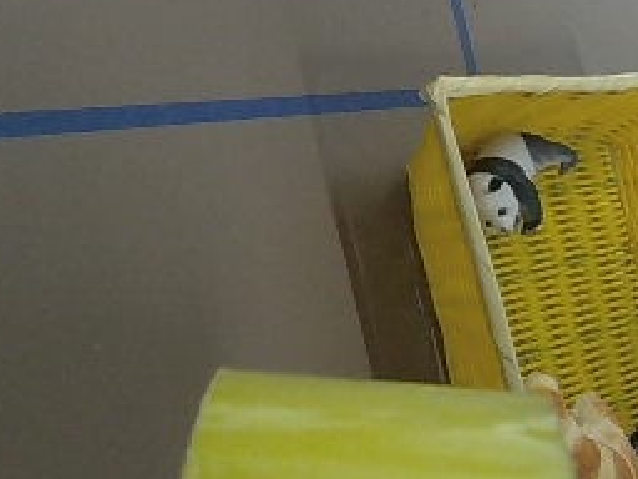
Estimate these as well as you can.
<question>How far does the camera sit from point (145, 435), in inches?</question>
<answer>about 18.9 in</answer>
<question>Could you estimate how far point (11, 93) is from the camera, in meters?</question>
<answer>about 0.454 m</answer>
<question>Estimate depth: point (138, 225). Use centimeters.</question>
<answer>about 49.2 cm</answer>
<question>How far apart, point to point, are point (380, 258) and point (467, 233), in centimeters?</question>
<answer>about 6.3 cm</answer>
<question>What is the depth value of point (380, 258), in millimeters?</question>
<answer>about 611 mm</answer>
